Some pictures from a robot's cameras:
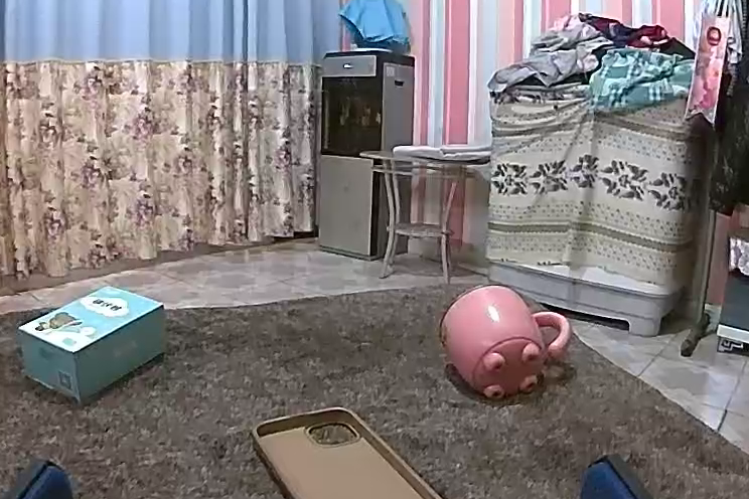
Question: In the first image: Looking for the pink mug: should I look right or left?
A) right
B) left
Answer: A) right

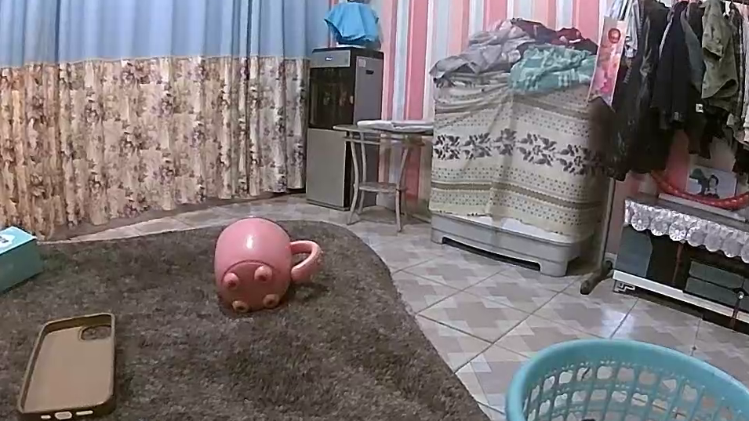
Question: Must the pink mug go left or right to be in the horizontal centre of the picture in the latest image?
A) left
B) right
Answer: B) right

